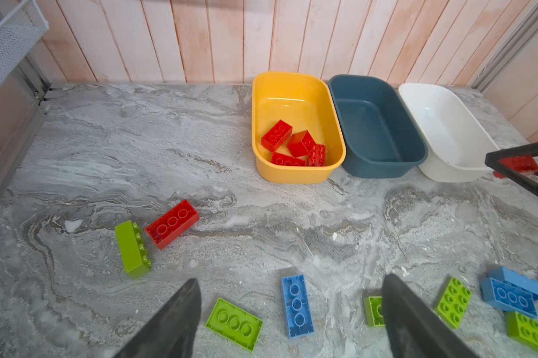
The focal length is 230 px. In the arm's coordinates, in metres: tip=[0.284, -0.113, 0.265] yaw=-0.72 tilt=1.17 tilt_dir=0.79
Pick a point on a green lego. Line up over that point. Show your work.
Green lego: at (232, 322)
Where the gripper would land: (260, 338)
Offset right in the image ≈ -0.037 m
Offset up in the image ≈ 0.014 m
Image right, in the arm's axes = (cos(yaw), sin(yaw)) = (cos(-0.72), sin(-0.72)) = (0.752, -0.659)
Image up, in the arm's axes = (-sin(yaw), cos(yaw)) = (0.659, 0.752)
Move = offset right × image right + offset up × image up = -0.037 × (0.752, -0.659) + 0.014 × (0.659, 0.752) = (-0.019, 0.035) m
Target = tip + move = (0.284, -0.113) + (-0.019, 0.035) = (0.265, -0.078) m
Length of the move = √((-0.019)² + 0.035²) = 0.040 m
Lined up before the move (within 0.02 m)? 0.040 ≥ 0.02, so no
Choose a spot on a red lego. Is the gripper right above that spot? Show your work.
Red lego: at (164, 231)
Where the gripper would land: (260, 338)
Offset right in the image ≈ -0.147 m
Offset up in the image ≈ 0.115 m
Image right, in the arm's axes = (cos(yaw), sin(yaw)) = (cos(-0.72), sin(-0.72)) = (0.752, -0.659)
Image up, in the arm's axes = (-sin(yaw), cos(yaw)) = (0.659, 0.752)
Move = offset right × image right + offset up × image up = -0.147 × (0.752, -0.659) + 0.115 × (0.659, 0.752) = (-0.035, 0.183) m
Target = tip + move = (0.284, -0.113) + (-0.035, 0.183) = (0.249, 0.070) m
Length of the move = √((-0.035)² + 0.183²) = 0.186 m
Lined up (within 0.02 m)? 0.186 ≥ 0.02, so no
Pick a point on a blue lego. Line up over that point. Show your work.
Blue lego: at (299, 316)
Where the gripper would land: (260, 338)
Offset right in the image ≈ 0.046 m
Offset up in the image ≈ 0.020 m
Image right, in the arm's axes = (cos(yaw), sin(yaw)) = (cos(-0.72), sin(-0.72)) = (0.752, -0.659)
Image up, in the arm's axes = (-sin(yaw), cos(yaw)) = (0.659, 0.752)
Move = offset right × image right + offset up × image up = 0.046 × (0.752, -0.659) + 0.020 × (0.659, 0.752) = (0.048, -0.015) m
Target = tip + move = (0.284, -0.113) + (0.048, -0.015) = (0.332, -0.128) m
Length of the move = √(0.048² + (-0.015)²) = 0.050 m
Lined up before the move (within 0.02 m)? 0.050 ≥ 0.02, so no
